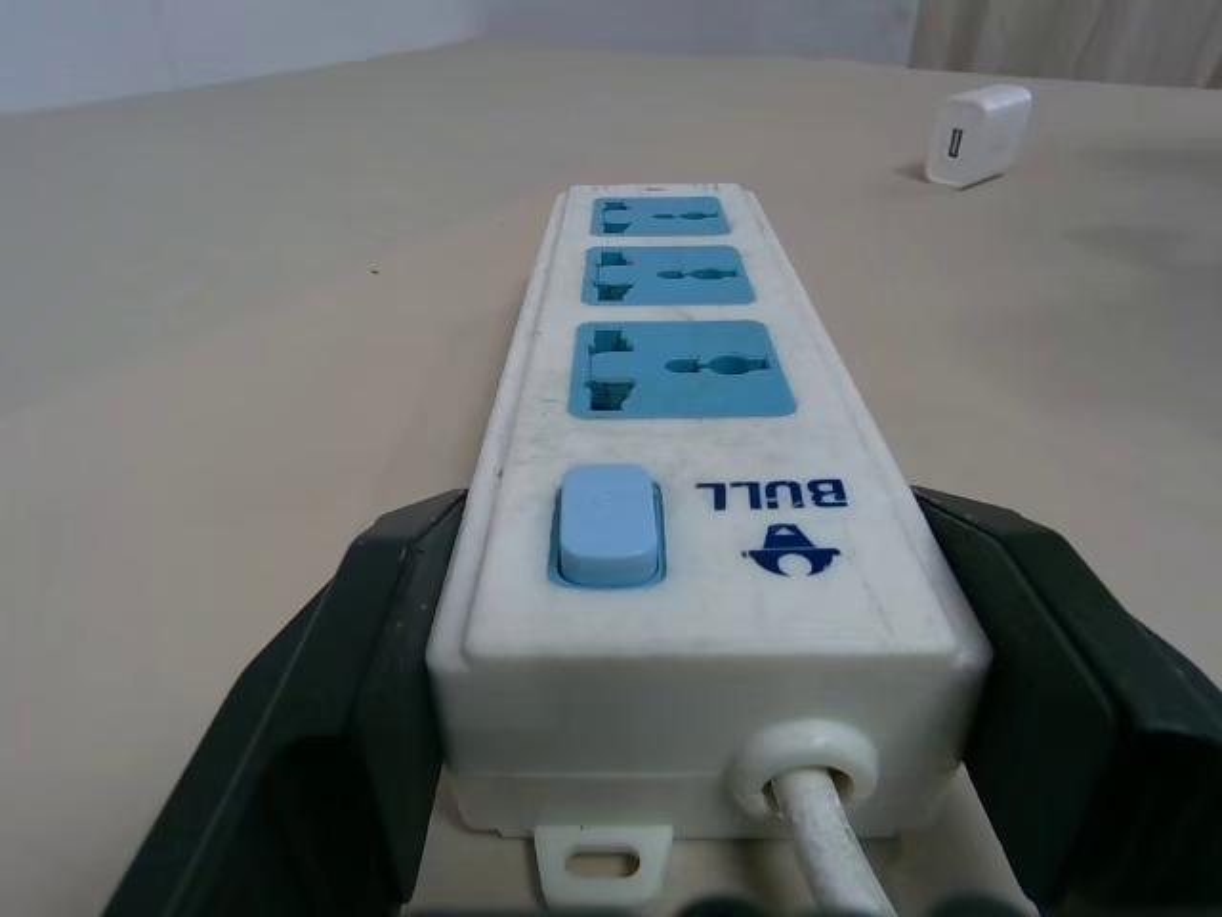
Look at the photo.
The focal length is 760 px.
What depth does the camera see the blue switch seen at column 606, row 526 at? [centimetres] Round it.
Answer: 8
